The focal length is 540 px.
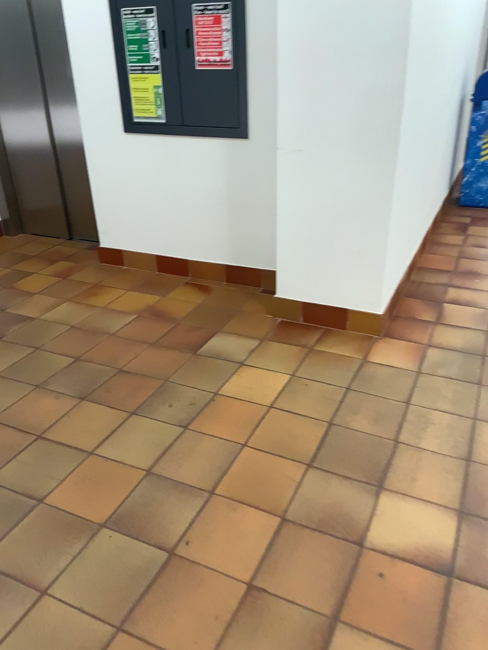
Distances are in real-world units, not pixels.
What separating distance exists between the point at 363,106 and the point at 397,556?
1723 millimetres

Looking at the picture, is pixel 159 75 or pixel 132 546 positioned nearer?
pixel 132 546

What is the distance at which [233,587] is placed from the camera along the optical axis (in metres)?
1.48

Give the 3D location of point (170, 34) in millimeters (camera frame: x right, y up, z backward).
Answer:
(-384, 1514, -2804)

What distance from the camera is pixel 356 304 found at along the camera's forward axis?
2.66m

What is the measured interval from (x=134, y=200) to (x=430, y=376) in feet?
6.79

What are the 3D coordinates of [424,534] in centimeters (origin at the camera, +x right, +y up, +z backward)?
(54, -62, -163)

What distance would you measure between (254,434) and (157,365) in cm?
67

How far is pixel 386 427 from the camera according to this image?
6.77 ft

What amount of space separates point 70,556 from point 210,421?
715 millimetres

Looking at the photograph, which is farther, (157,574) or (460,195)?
(460,195)

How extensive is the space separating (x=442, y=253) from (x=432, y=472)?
2.18 meters

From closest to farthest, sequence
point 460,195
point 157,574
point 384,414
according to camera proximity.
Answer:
point 157,574
point 384,414
point 460,195

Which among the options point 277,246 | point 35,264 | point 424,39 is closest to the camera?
point 424,39

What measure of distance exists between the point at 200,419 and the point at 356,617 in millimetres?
941

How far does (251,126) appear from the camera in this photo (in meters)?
2.86

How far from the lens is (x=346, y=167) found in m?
2.39

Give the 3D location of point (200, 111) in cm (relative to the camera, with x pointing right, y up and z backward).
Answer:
(-23, 116, -293)

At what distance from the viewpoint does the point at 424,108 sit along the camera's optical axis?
2.52 m

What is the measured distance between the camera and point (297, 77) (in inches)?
90.5

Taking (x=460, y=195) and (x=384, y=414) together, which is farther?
(x=460, y=195)

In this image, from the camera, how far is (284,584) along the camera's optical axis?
1489 millimetres

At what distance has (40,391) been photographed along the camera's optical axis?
2.32 meters
